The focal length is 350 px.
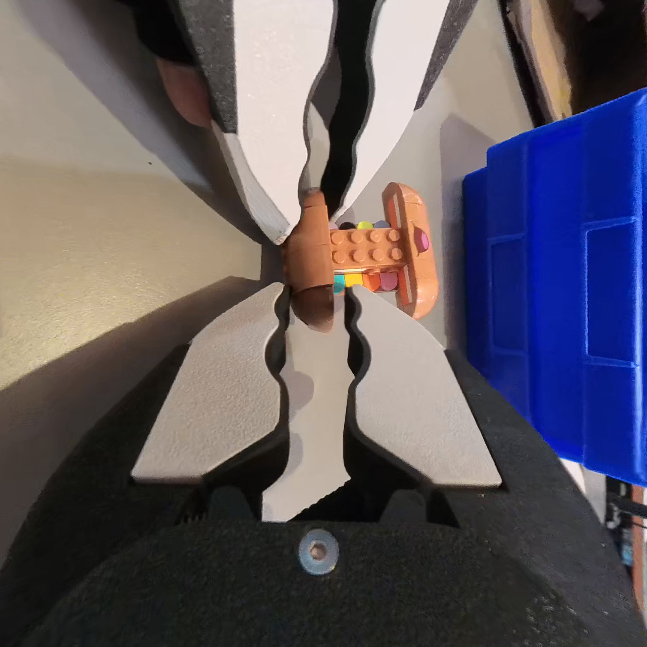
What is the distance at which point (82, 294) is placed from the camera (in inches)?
4.28

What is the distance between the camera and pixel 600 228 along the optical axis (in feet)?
0.610

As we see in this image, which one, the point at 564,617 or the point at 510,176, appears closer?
the point at 564,617

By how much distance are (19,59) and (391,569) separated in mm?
155

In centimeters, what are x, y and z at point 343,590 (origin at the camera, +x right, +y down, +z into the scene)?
(0.3, 3.5, 4.8)

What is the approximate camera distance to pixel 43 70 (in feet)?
0.326

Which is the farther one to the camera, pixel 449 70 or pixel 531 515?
pixel 449 70

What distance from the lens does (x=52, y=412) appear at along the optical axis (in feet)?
0.346

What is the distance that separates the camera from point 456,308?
26.6cm

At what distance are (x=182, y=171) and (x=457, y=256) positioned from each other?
207 millimetres

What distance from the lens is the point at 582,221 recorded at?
7.57 inches

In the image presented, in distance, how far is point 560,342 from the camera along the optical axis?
21.2 cm

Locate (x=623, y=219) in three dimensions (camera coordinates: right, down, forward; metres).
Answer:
(0.155, -0.055, 0.179)

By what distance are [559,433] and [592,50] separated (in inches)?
20.74

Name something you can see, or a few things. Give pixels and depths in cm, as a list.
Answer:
- model [365,251]: 14.2 cm

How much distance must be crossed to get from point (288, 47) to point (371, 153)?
5.0 cm

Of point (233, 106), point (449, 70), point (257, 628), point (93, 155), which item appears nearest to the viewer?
point (257, 628)

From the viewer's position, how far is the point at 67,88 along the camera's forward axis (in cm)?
10.3
